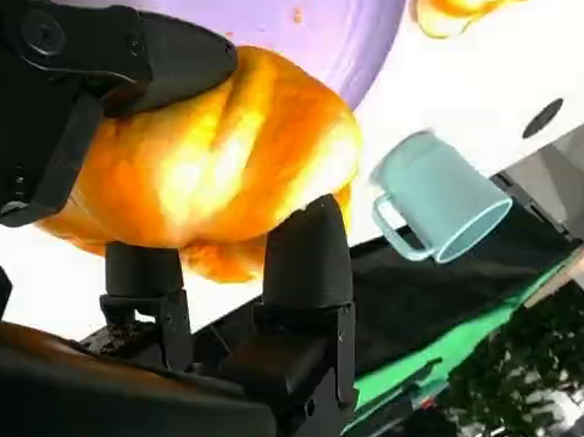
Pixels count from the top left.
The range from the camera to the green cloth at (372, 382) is 81.6 cm.
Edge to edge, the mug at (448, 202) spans 11.2 cm.
